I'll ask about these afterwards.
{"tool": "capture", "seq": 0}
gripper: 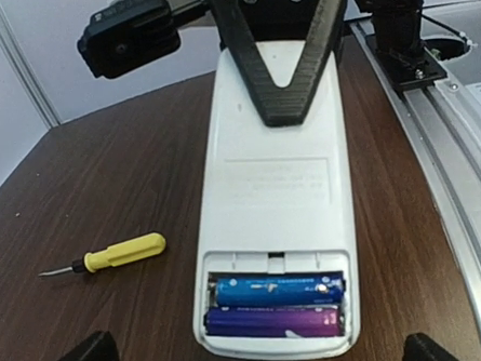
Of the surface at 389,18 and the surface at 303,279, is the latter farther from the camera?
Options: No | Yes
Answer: No
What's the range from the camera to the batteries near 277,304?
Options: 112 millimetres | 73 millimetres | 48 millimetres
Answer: 112 millimetres
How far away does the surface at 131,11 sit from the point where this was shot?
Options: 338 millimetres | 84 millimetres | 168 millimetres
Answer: 168 millimetres
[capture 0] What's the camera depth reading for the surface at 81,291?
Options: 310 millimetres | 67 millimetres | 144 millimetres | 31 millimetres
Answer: 310 millimetres
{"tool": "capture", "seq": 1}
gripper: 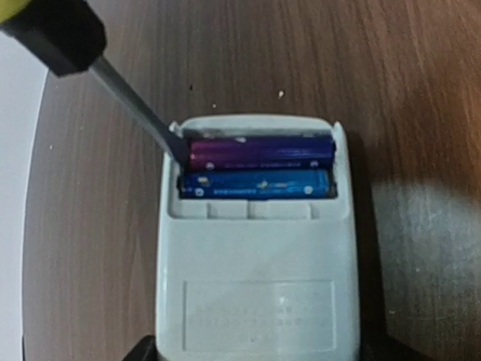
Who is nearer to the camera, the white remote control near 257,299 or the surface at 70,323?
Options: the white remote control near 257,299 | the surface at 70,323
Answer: the white remote control near 257,299
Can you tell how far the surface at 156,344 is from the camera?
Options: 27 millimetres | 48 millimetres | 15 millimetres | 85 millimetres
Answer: 85 millimetres
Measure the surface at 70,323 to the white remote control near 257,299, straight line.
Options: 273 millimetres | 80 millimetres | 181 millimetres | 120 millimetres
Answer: 273 millimetres
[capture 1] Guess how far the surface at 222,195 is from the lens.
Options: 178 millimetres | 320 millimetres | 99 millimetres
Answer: 99 millimetres
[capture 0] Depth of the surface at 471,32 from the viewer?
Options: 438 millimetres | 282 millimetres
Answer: 438 millimetres
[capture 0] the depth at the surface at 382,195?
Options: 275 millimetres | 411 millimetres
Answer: 275 millimetres
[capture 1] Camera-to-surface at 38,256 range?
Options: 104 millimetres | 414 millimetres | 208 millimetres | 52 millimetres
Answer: 414 millimetres
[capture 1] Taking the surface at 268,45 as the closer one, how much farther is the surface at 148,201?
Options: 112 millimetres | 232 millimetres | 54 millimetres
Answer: 54 millimetres
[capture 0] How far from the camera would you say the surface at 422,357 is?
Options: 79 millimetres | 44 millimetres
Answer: 79 millimetres
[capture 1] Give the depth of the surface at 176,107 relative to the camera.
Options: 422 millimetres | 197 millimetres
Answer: 197 millimetres
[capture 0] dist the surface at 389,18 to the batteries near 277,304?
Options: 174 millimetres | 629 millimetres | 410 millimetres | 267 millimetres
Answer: 410 millimetres
